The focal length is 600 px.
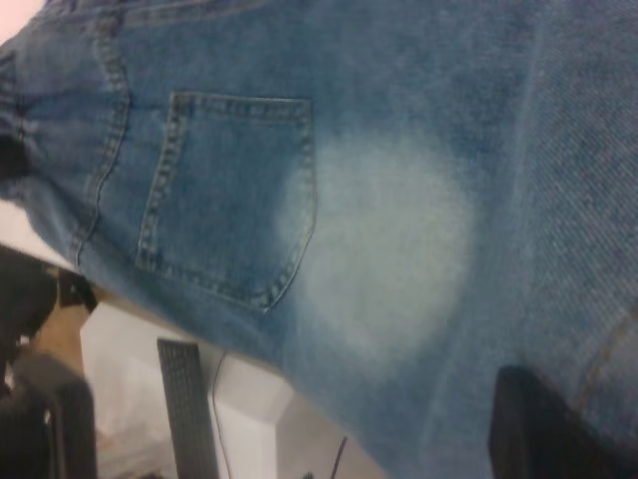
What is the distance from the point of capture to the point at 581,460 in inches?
3.46

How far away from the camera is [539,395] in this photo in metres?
0.108

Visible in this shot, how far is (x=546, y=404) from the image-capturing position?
104 millimetres

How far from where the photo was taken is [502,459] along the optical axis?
116 millimetres

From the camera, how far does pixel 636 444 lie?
0.106m

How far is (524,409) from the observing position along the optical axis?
10.3 cm

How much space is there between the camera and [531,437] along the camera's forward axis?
9.5 cm

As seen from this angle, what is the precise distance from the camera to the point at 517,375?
11.6 cm
